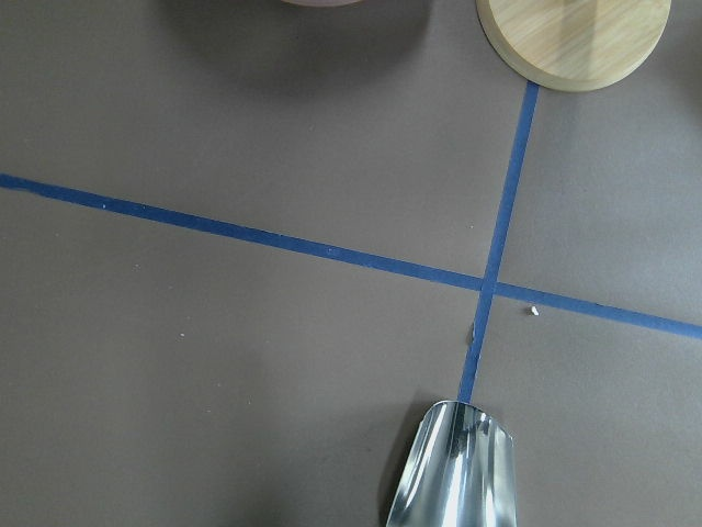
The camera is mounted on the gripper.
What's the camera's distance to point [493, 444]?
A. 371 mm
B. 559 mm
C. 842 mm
A.
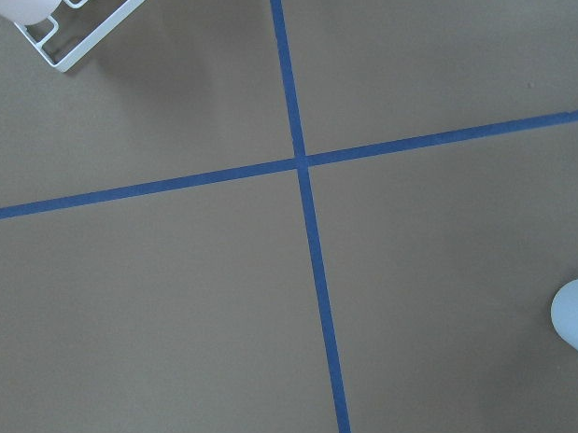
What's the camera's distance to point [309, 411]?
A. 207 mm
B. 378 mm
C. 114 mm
B.
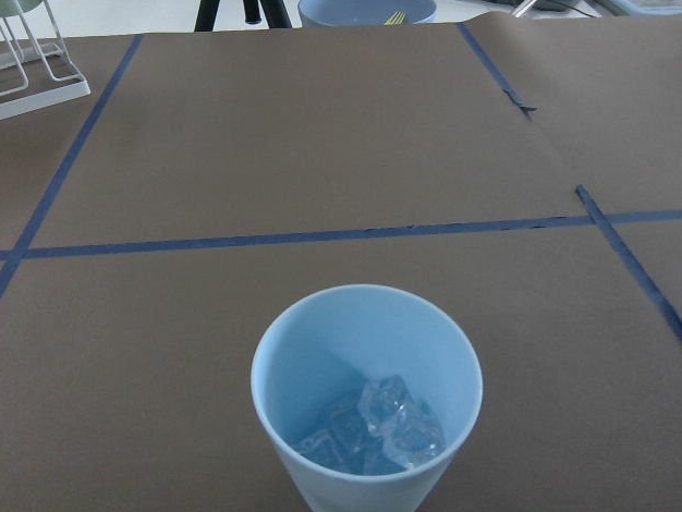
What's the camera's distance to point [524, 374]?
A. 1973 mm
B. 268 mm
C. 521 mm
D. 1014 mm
B.
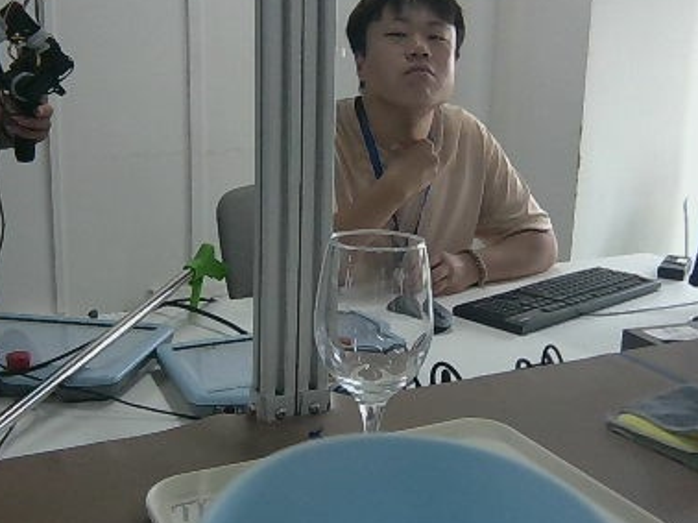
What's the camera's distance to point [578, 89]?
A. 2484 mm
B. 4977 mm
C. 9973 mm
A.
